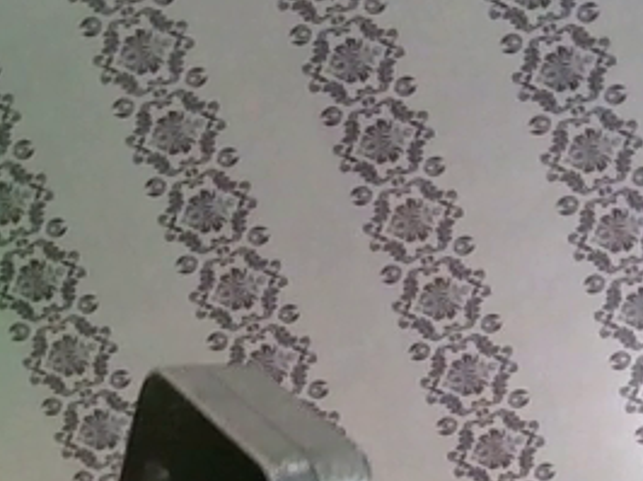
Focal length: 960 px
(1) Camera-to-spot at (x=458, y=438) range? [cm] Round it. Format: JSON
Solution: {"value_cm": 69}
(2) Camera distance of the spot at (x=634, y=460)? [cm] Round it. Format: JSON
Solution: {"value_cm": 70}
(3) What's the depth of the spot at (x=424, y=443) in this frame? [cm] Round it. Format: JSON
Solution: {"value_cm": 69}
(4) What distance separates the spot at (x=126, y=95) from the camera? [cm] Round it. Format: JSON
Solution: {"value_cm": 69}
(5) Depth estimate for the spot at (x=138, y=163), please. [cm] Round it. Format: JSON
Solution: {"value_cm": 69}
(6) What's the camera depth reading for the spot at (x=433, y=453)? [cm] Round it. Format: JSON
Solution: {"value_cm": 69}
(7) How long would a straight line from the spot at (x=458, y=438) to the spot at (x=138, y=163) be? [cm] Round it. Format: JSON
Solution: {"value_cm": 31}
